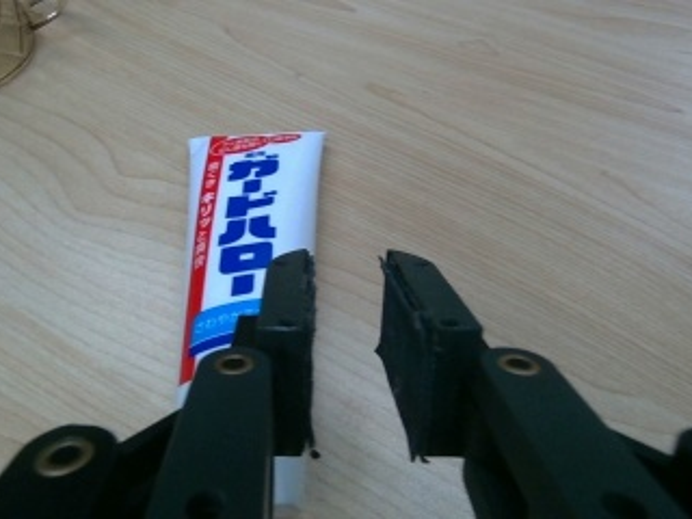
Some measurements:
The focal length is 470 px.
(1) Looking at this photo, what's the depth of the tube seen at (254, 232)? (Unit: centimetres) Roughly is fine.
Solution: About 16 centimetres
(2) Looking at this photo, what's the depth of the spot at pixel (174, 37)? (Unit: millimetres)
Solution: About 255 millimetres
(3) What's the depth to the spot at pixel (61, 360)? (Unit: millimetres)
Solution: About 163 millimetres
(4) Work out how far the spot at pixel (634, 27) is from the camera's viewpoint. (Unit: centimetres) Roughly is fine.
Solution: About 28 centimetres
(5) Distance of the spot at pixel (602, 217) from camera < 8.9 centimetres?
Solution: No
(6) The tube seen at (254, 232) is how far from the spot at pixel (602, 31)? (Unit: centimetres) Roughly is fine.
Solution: About 24 centimetres
